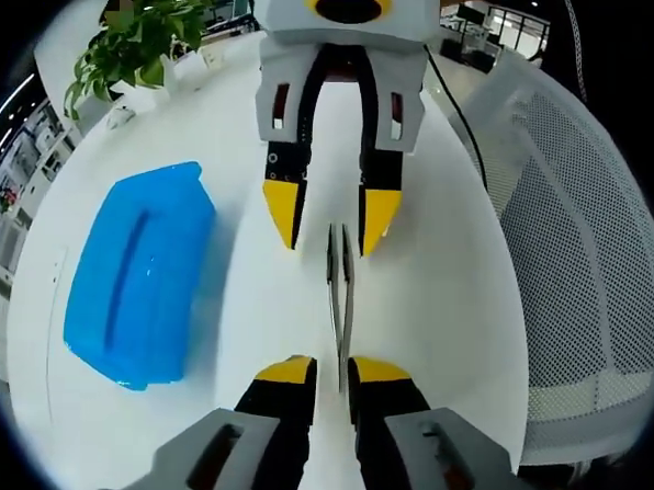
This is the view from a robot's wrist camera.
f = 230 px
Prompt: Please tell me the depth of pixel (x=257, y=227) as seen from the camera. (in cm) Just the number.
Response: 18.4

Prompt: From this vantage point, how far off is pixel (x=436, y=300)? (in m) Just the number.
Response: 0.150

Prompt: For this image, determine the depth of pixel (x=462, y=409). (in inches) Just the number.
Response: 4.3

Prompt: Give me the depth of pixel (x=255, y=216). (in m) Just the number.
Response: 0.190

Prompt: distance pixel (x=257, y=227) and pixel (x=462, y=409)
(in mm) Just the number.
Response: 212

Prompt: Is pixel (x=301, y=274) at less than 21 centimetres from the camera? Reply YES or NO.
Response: YES

